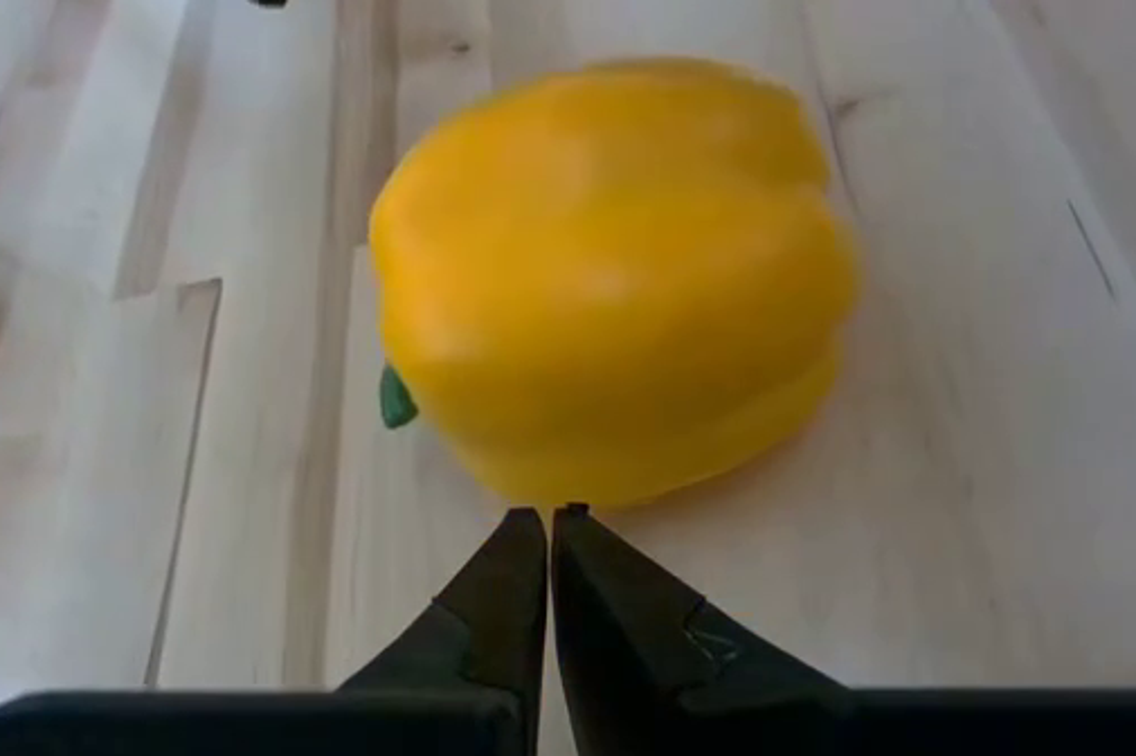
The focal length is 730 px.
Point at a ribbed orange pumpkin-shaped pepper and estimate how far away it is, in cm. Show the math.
Location: (612, 248)
Edge pixels: (381, 302), (854, 263)
Size in pixels = sqrt((854 - 381)**2 + (302 - 263)**2) = 475 px
Real size ~ 7.4 cm
Distance = focal length * real size / size in pixels = 730 * 7.4 / 475 = 11.4 cm
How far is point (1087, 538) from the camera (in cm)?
12.9
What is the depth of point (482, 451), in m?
0.122
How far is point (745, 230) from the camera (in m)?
0.105
